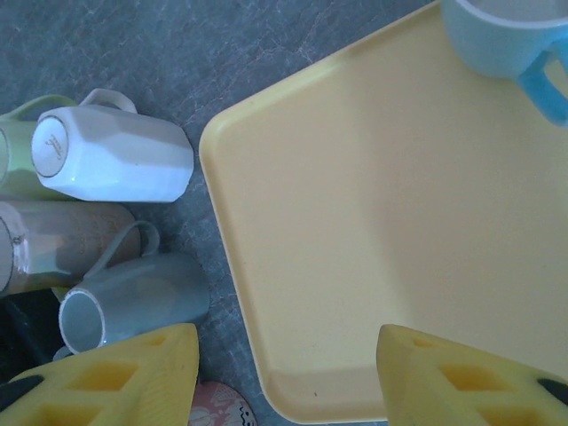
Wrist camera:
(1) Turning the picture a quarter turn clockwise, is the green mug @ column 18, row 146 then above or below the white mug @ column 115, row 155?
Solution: above
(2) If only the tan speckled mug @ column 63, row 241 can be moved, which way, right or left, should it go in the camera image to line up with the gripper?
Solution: right
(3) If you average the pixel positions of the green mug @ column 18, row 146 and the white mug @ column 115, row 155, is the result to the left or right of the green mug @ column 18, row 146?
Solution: right
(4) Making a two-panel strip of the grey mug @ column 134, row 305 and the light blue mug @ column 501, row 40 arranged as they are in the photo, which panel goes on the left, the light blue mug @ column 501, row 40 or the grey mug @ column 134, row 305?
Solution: the grey mug
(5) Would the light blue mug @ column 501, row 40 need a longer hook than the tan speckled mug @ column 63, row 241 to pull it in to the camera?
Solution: no
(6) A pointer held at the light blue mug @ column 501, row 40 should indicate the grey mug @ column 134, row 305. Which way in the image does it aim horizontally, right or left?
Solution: left
